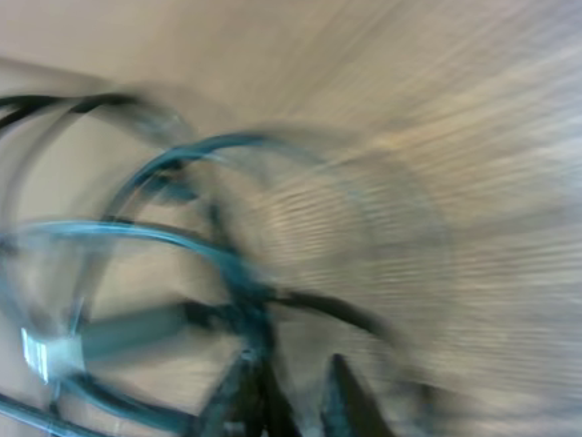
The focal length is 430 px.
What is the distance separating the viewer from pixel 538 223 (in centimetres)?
20.5

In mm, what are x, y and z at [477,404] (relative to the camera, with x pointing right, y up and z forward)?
(101, -101, 232)

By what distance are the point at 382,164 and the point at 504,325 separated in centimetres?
12.2

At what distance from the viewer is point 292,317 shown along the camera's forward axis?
0.36m

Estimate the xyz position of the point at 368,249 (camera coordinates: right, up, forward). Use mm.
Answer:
(53, -21, 295)

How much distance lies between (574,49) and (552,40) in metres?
0.01

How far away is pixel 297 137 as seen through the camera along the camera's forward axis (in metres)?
0.36

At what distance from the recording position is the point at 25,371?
0.76 metres

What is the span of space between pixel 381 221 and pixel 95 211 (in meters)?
0.76

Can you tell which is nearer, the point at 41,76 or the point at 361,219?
the point at 361,219

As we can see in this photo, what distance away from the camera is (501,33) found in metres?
0.22

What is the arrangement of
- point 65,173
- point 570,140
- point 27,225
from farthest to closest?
point 65,173 → point 27,225 → point 570,140

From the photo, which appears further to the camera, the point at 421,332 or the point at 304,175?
the point at 304,175

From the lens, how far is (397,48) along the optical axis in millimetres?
274

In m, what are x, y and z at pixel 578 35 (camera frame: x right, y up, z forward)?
(0.130, 0.083, 0.190)

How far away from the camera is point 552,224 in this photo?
7.88 inches

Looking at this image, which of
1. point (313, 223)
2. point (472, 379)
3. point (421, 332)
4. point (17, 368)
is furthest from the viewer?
point (17, 368)

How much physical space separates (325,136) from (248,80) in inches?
5.33

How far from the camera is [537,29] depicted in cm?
20.4

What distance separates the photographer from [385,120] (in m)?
0.28

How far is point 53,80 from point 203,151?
545mm

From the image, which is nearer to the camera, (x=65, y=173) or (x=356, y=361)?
(x=356, y=361)
